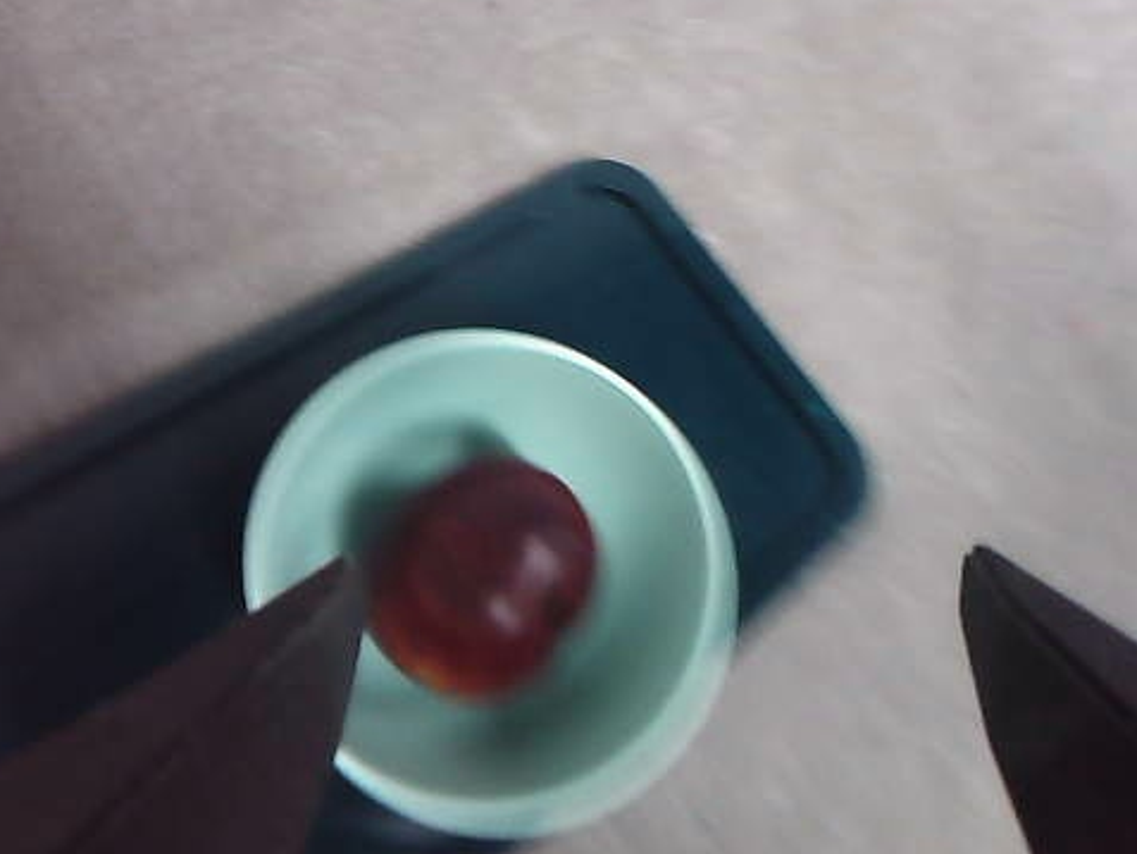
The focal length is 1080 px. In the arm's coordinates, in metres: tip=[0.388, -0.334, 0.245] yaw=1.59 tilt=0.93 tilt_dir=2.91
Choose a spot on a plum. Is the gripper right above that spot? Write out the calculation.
Plum: at (485, 573)
Where the gripper would land: (455, 786)
Gap right in the image ≈ 0.002 m
Gap up in the image ≈ 0.051 m
Image right, in the arm's axes = (cos(yaw), sin(yaw)) = (cos(1.59), sin(1.59)) = (-0.019, 1.000)
Image up, in the arm's axes = (-sin(yaw), cos(yaw)) = (-1.000, -0.019)
Move = gap right · image right + gap up · image up = 0.002 · (-0.019, 1.000) + 0.051 · (-1.000, -0.019) = (-0.051, 0.001) m
New position = tip + move = (0.388, -0.334) + (-0.051, 0.001) = (0.337, -0.333) m
Length of the move = √((-0.051)² + 0.001²) = 0.051 m
Lined up (within 0.02 m)? 0.051 ≥ 0.02, so no
